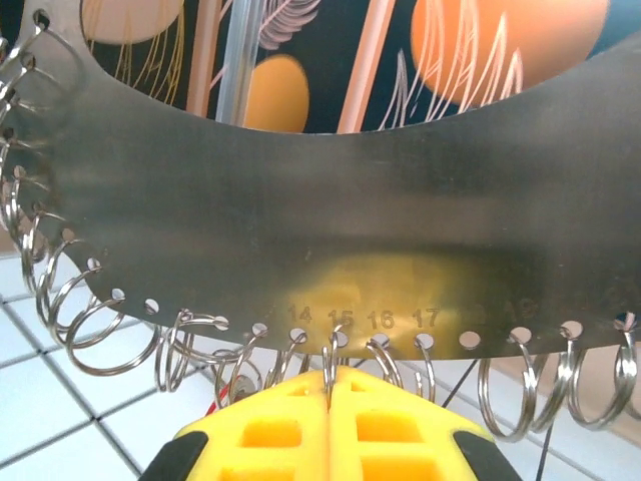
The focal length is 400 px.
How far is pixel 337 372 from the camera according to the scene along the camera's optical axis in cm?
8.5

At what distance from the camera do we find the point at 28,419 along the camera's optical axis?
0.30 meters

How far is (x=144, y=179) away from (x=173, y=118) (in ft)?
0.05

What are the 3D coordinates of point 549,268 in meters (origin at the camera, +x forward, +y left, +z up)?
(0.076, -0.044, -0.004)

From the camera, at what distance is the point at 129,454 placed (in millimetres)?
290

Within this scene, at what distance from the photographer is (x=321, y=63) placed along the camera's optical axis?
2.151 ft

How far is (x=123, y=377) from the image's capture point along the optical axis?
1.169ft

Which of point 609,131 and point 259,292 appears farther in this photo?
point 259,292

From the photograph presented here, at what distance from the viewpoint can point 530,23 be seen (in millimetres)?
473

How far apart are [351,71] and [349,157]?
1.986 feet

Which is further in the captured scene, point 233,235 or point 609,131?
point 233,235

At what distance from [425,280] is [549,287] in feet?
0.08

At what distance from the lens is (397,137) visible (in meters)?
0.08

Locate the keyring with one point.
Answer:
[332,365]

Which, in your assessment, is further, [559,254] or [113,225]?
[113,225]

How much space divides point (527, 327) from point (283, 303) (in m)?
0.05

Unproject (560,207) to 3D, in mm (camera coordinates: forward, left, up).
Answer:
(72, -44, 7)

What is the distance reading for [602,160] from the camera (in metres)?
0.07
